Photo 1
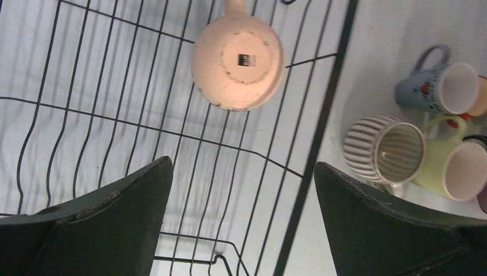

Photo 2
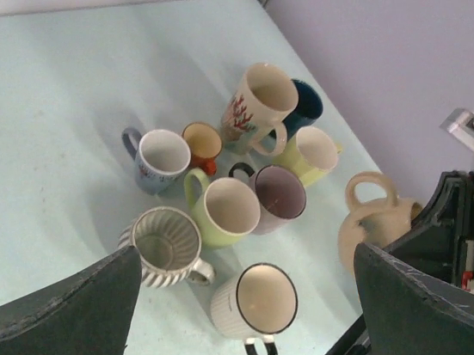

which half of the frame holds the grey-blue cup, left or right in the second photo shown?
left

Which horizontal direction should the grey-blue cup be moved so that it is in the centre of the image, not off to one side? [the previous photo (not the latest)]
left

